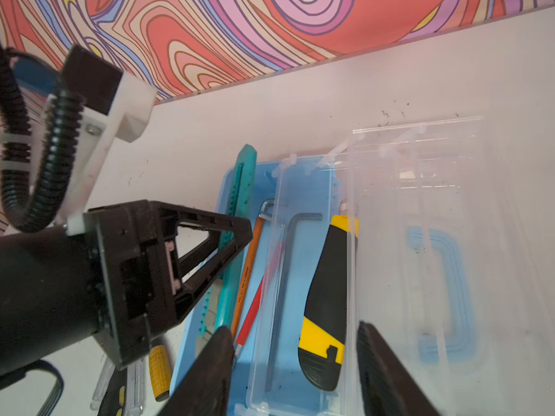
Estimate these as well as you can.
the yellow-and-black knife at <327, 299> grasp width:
3.6 cm
